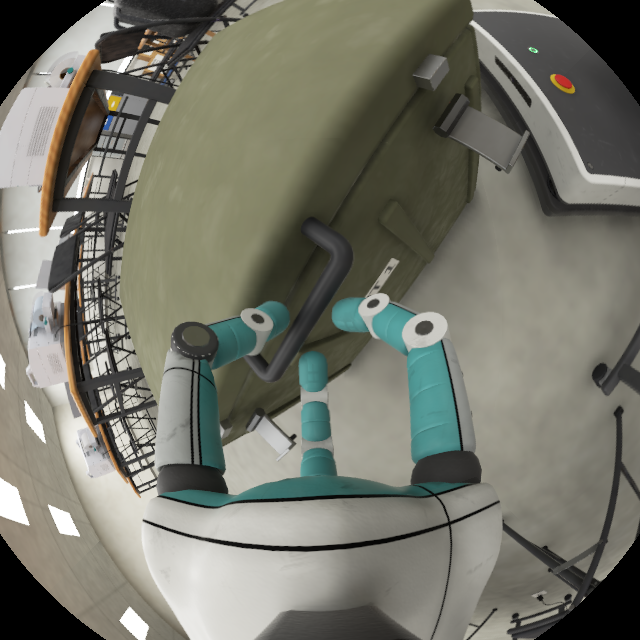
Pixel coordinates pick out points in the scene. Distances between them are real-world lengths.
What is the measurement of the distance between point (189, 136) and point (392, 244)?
0.843 ft

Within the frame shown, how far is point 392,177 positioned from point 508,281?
17.28 inches

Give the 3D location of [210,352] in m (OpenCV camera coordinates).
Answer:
(-0.037, 0.011, 0.072)

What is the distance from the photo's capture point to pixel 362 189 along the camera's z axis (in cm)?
13.6

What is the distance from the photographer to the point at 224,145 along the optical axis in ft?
0.42

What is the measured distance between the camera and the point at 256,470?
1.03 m

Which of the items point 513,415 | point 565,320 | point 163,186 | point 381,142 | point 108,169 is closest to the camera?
point 381,142

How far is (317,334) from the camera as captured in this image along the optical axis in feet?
0.88

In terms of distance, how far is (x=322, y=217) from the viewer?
5.00 inches

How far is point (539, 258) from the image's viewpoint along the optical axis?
339 mm

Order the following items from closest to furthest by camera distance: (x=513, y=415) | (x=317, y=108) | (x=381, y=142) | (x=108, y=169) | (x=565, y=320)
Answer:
(x=317, y=108) < (x=381, y=142) < (x=565, y=320) < (x=513, y=415) < (x=108, y=169)

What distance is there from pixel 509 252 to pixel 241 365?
0.56 meters

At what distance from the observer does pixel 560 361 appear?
327mm

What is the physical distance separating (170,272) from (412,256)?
1.112 feet

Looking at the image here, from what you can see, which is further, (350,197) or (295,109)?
(350,197)

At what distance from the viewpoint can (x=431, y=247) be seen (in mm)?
413

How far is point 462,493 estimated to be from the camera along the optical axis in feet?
0.10

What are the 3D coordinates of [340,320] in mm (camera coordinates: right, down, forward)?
(11, 0, 120)

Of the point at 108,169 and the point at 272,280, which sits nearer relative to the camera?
the point at 272,280

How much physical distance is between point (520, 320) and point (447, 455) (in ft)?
1.78

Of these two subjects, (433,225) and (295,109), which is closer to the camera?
(295,109)

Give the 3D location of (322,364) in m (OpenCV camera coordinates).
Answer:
(0.002, 0.027, 0.140)
